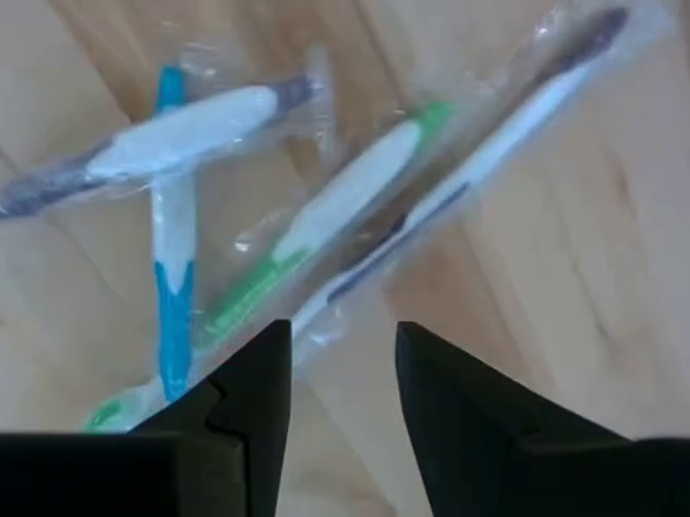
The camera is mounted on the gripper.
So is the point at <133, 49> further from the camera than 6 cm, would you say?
Yes
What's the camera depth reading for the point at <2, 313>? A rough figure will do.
It's 17 cm away.
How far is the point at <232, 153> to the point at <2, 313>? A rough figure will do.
Around 11 cm, point to point.
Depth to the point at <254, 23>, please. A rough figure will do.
Looks like 14 cm.
